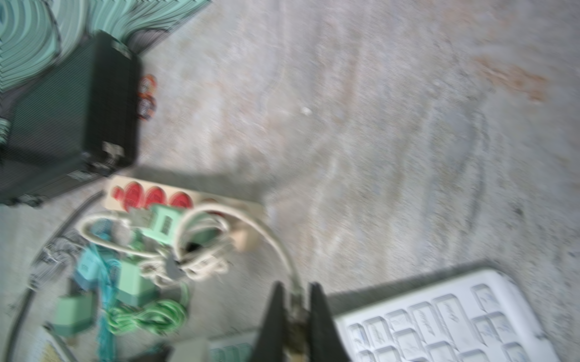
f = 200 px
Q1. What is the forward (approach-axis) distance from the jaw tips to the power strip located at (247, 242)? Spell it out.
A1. Nine centimetres.

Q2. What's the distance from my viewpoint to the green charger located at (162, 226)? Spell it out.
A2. Sixteen centimetres.

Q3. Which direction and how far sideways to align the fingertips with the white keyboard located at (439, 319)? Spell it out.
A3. Ten centimetres to the right.

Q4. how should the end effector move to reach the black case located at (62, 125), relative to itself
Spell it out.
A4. Thirty-five centimetres to the left, two centimetres up and twenty-four centimetres forward.

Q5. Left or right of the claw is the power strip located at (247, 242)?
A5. Left.

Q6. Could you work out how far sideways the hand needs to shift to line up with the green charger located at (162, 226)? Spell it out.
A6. Eleven centimetres to the left.

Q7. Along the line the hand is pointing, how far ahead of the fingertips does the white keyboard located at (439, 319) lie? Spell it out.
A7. Three centimetres.

